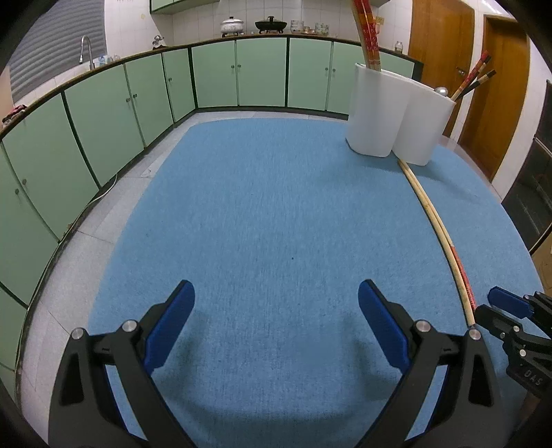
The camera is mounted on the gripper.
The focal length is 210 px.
depth from camera for point [200, 223]
A: 0.047 meters B: 0.187 meters C: 0.094 meters
B
Which lies at a shorter distance from the camera: point [243, 228] or point [218, 94]?
A: point [218, 94] B: point [243, 228]
B
distance from point [252, 63] to point [200, 223]?
A: 0.958 meters B: 3.947 meters C: 8.009 meters D: 1.945 meters
D
Camera distance of point [195, 183]?
A: 0.227 meters B: 0.029 meters C: 0.058 meters D: 0.115 meters
A
For this image, determine the depth of point [392, 79].
A: 0.808 meters B: 0.175 meters C: 0.376 meters D: 0.082 meters
B
